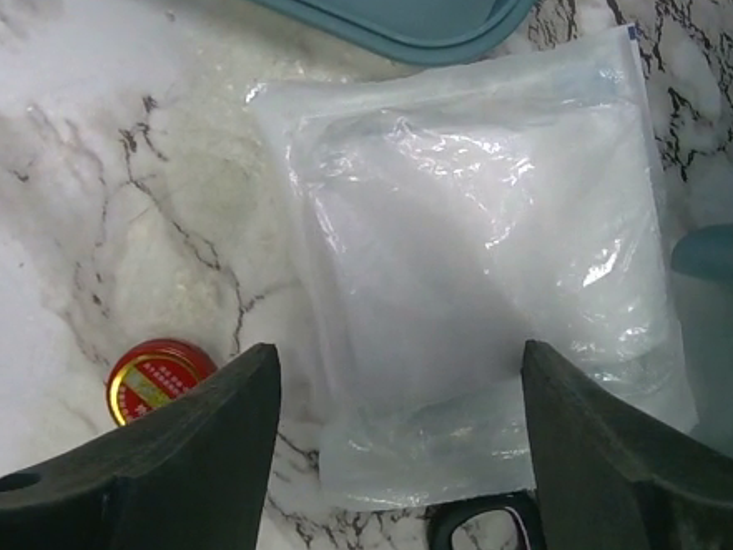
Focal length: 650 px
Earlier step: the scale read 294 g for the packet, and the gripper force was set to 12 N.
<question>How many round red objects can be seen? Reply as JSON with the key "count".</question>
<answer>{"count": 1}</answer>
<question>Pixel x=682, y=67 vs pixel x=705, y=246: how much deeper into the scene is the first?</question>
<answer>2.4cm</answer>
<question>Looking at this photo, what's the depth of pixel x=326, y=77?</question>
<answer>15.7cm</answer>
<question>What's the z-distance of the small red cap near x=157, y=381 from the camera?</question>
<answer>16.1cm</answer>
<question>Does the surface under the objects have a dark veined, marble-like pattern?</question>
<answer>Yes, it has dark veins.</answer>
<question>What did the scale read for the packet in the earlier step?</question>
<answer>The scale read 294 g for the packet.</answer>
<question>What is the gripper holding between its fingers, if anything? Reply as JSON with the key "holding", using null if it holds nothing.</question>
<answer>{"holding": null}</answer>
